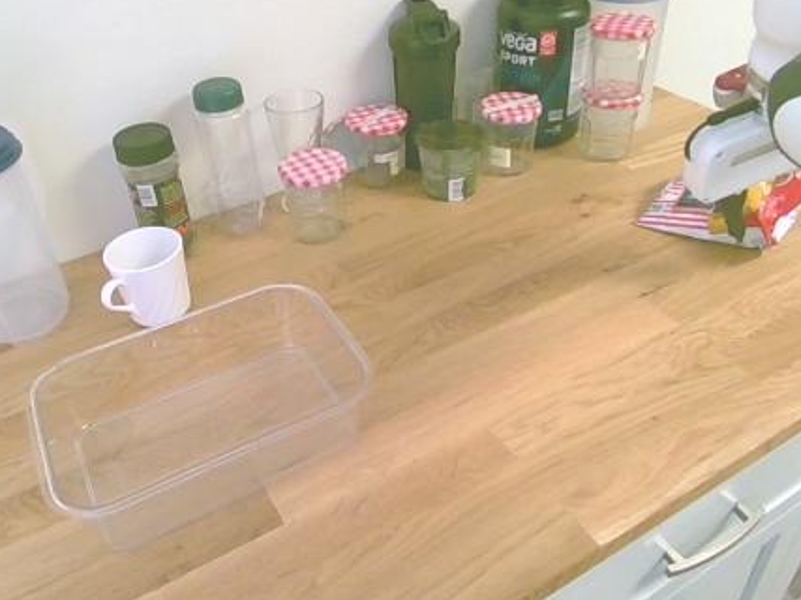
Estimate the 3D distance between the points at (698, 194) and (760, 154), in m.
0.06
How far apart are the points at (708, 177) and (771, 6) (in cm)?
16.1
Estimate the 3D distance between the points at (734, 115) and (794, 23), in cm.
10.1
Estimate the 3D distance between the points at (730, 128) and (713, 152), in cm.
2.6
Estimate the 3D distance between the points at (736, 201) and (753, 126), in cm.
9.6
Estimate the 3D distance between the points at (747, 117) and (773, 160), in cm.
5.7
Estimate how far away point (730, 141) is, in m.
0.65
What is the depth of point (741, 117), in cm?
64.7
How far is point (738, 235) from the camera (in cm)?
75.9
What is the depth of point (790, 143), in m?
0.51
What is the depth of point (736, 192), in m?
0.71
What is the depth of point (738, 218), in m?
0.74
